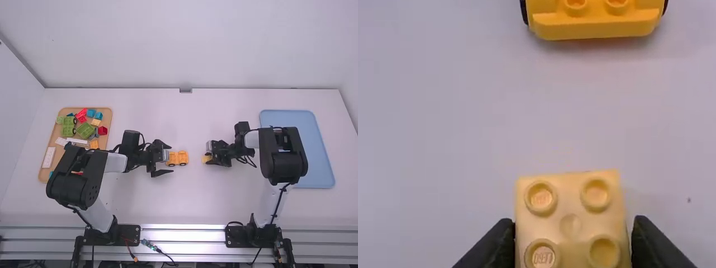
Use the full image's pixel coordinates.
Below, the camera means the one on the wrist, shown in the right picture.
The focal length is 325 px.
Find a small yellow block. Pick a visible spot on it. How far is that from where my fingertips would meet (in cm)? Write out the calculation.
Where the fingertips would meet: pixel (575, 236), depth ≈ 9.5 cm
Small yellow block: pixel (570, 233), depth ≈ 8.9 cm
Forward = object depth - fingertip depth = 8.9 - 9.5 = -0.6 cm
Right of the fingertips ≈ -0.1 cm
Down from the fingertips ≈ -0.3 cm
Total distance = sqrt(forward^2 + right^2 + down^2) = sqrt((-0.6)^2 + (-0.1)^2 + (-0.3)^2) = 0.7 cm
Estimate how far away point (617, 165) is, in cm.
12.0
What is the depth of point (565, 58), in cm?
14.2
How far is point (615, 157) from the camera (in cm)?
12.1
